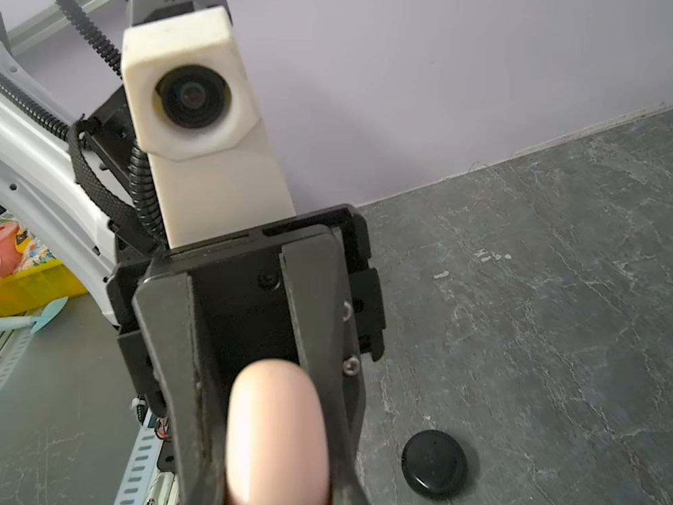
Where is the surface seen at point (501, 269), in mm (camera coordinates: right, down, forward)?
(167, 15, 508)

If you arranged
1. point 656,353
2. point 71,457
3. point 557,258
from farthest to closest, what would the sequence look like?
point 71,457 > point 557,258 > point 656,353

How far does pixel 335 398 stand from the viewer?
120 millimetres

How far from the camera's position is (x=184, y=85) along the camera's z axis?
119 mm

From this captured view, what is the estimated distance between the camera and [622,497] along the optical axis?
0.340 m

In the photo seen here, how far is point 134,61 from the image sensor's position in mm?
107

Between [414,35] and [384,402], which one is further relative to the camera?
[414,35]

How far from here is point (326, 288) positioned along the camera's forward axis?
0.146 m

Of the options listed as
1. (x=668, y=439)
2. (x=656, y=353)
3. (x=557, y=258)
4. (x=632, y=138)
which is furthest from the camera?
(x=632, y=138)

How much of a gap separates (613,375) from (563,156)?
11.43 inches

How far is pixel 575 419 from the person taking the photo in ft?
1.259

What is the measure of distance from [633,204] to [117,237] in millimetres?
495

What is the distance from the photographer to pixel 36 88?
329mm

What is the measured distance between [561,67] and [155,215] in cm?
58.4

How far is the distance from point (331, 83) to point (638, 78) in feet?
1.231

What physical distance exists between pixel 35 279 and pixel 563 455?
81.7cm

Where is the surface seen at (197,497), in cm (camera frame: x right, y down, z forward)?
(-2.5, 4.0, 8.0)

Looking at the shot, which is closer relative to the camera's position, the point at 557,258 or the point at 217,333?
the point at 217,333

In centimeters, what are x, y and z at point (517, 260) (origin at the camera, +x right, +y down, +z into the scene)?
(18.3, 0.7, 50.9)

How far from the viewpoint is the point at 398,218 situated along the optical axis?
62.6 centimetres

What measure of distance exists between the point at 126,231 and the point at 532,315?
1.207 ft

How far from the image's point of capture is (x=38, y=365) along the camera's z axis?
2.254 feet

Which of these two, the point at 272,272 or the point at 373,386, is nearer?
the point at 272,272
